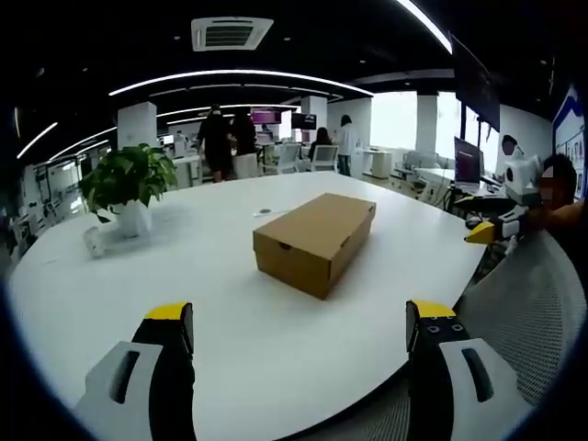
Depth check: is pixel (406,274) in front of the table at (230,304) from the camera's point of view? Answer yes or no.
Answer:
no
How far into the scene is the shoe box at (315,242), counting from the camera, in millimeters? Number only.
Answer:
317
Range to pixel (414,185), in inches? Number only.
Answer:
155.8
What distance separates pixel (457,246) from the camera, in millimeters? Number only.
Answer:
443
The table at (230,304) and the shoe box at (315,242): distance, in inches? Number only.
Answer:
7.2
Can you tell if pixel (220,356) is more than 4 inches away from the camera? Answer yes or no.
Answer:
yes
